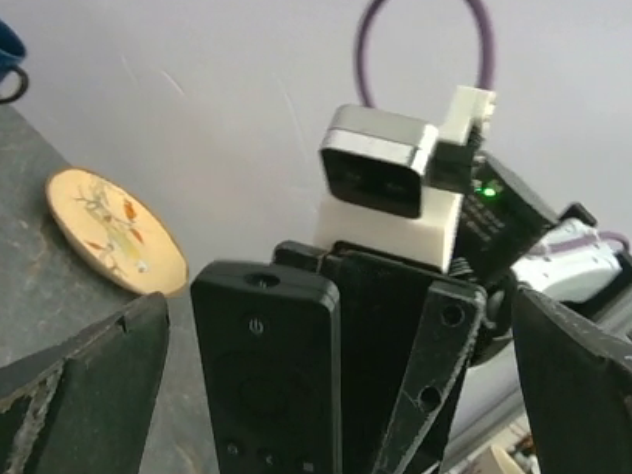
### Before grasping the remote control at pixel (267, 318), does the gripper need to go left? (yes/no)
yes

